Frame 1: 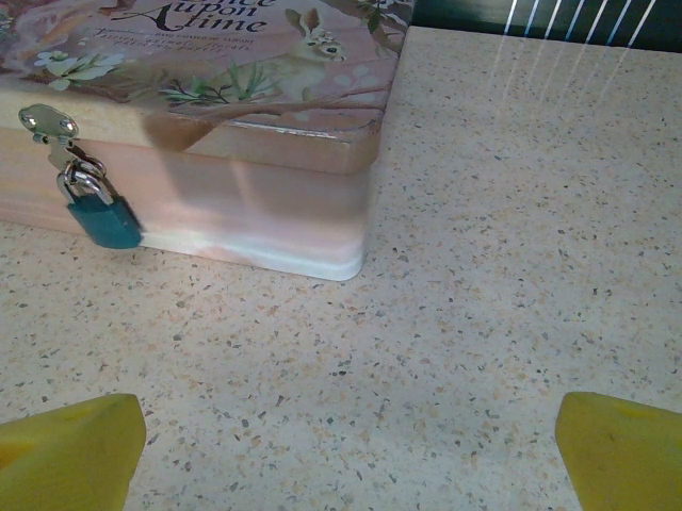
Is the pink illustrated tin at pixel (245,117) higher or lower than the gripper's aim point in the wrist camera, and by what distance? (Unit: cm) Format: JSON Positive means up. {"up_cm": 5}
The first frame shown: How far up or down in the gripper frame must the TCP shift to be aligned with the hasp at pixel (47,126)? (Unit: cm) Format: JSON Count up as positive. {"up_cm": 5}
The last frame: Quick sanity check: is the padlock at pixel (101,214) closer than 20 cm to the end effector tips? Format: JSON {"answer": true}
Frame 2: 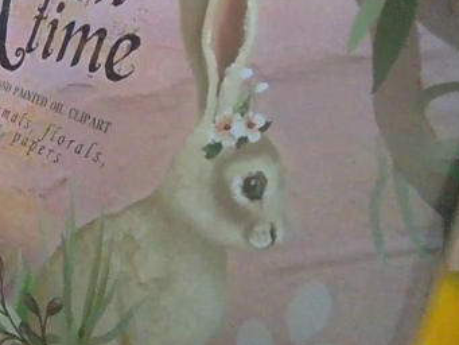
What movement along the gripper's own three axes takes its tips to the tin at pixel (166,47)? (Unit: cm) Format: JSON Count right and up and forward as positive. {"right_cm": 0, "up_cm": 4, "forward_cm": 3}
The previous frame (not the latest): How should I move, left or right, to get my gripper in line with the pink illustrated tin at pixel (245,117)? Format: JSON {"answer": "left"}
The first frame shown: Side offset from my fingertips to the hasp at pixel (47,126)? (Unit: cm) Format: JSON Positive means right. {"right_cm": -11}
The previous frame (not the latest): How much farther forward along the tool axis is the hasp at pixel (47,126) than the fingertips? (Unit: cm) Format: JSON {"answer_cm": 9}
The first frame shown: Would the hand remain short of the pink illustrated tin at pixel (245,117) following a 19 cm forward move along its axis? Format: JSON {"answer": false}
